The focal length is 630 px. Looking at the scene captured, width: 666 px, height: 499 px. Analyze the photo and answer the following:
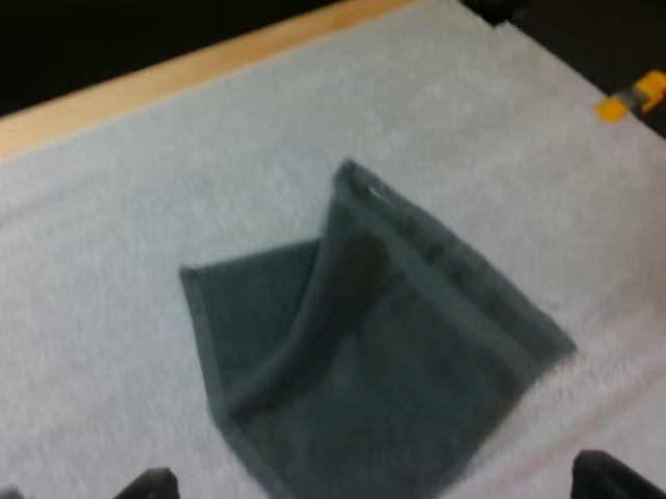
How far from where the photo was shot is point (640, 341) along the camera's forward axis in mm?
514

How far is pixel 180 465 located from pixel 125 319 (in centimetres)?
11.3

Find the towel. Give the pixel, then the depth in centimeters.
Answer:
(375, 344), 47.9 centimeters

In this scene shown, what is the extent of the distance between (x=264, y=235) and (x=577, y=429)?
280 millimetres

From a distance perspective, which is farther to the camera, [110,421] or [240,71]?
[240,71]

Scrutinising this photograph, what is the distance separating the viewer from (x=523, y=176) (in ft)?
1.93

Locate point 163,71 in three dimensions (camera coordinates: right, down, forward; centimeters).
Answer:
(-16.5, -17.3, 58.0)

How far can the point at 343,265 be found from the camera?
508 mm

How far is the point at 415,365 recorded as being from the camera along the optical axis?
0.47 metres

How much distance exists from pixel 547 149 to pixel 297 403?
1.146ft

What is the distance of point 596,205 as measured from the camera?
584 mm

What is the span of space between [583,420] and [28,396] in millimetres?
392

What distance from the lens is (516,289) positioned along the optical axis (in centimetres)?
51.7

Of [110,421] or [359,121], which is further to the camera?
[359,121]

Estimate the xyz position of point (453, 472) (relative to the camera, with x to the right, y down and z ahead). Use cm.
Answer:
(7.4, 14.7, 44.2)

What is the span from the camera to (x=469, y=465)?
0.45m

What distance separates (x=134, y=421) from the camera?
429 millimetres
